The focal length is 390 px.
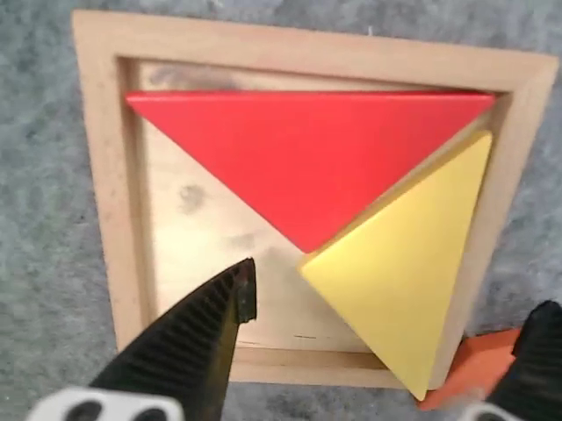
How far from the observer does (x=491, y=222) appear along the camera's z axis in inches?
4.99

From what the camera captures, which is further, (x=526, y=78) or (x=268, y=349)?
(x=268, y=349)

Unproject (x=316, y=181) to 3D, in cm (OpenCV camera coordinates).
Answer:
(0.8, -0.9, 11.9)

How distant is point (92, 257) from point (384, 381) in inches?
4.65

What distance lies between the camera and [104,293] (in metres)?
0.142

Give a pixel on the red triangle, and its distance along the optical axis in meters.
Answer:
(306,159), 0.115 meters

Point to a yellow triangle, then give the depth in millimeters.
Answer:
[408, 264], 130 millimeters

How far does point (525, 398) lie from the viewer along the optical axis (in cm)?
7.8

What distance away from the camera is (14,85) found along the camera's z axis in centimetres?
11.0

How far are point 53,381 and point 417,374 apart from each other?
144mm

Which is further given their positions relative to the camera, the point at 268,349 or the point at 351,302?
the point at 268,349

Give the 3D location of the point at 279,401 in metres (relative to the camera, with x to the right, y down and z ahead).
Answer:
(-0.004, 0.082, 0.171)

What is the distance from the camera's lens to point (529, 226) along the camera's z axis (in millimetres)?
139

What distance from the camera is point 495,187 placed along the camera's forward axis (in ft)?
0.400

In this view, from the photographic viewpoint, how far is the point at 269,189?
0.391ft

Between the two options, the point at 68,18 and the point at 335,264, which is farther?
the point at 335,264

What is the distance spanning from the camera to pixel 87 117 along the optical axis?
4.18 inches

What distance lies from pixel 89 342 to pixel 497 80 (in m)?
0.164

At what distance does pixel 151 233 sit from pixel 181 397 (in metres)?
0.067
